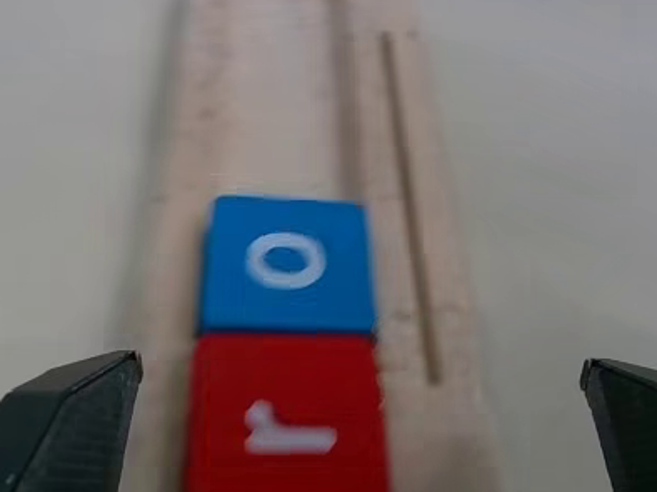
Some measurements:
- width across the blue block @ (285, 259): 3.0 centimeters.
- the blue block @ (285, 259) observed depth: 12.1 centimeters.
